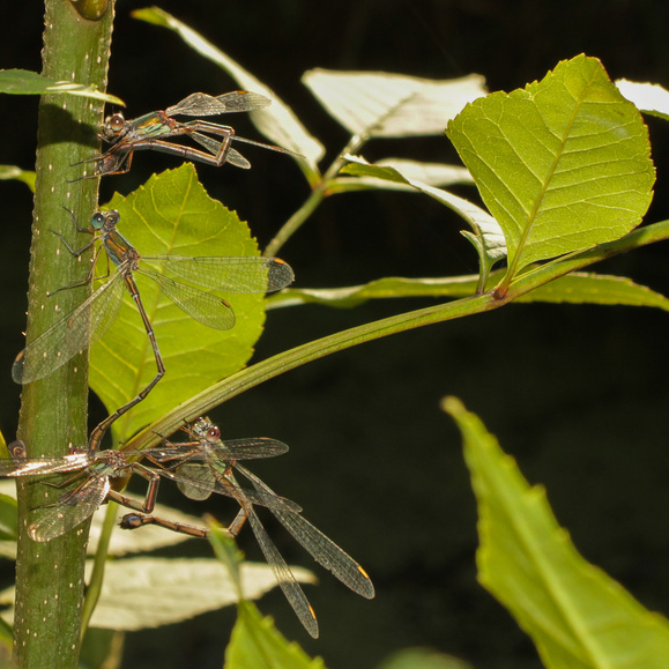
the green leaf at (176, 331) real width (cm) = 2.3
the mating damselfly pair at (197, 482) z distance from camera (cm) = 19.3
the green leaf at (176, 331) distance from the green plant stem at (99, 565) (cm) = 3.4
